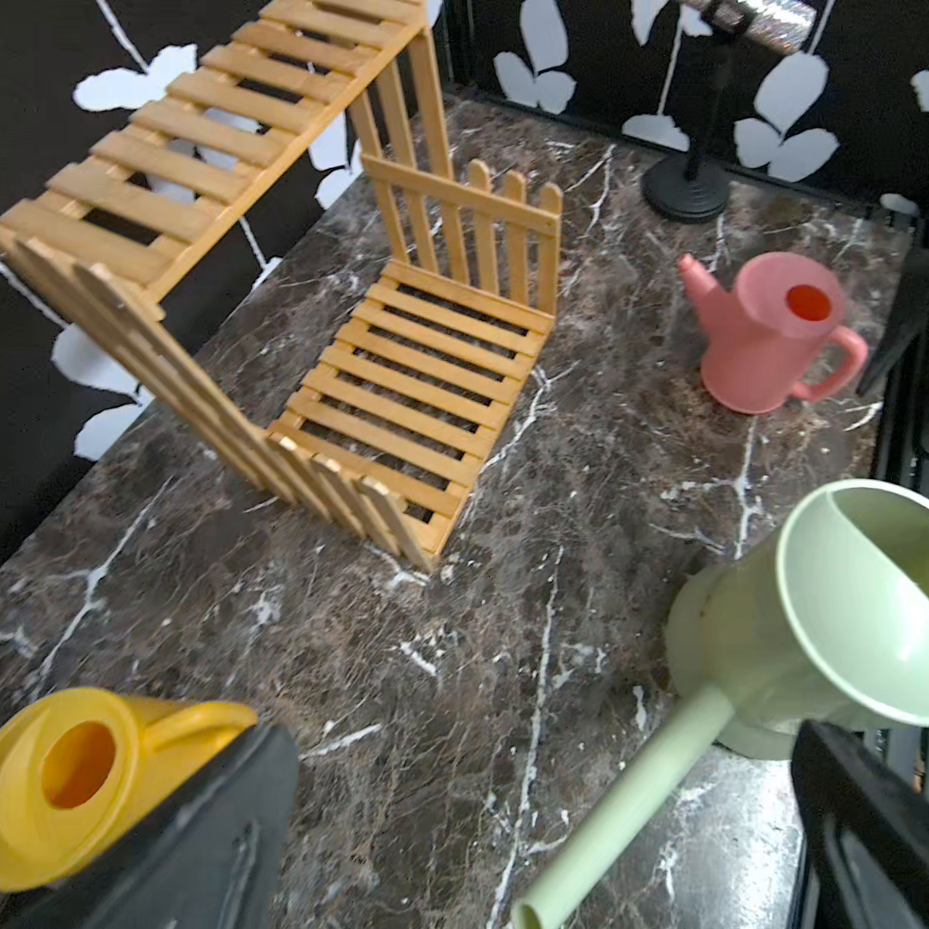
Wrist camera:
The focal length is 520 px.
> Relative distance to fingertips: is the pale green watering can at (855, 627) or the yellow watering can at (91, 756) closer? Return JSON.
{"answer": "pale green watering can"}
